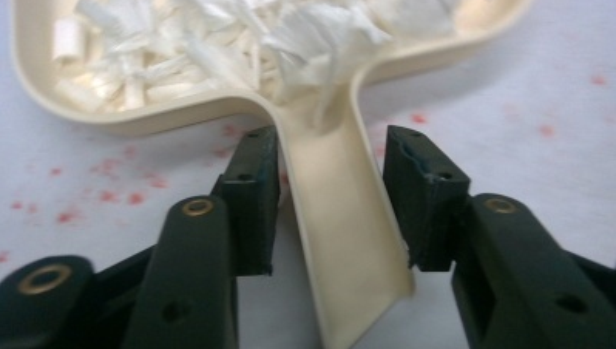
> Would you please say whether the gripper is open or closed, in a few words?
Open, with jaws apart
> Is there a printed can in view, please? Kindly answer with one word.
No
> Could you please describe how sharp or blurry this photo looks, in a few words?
Slightly soft and blurry
> What distance is the dustpan handle near (337,223) from the camera at?
97 millimeters
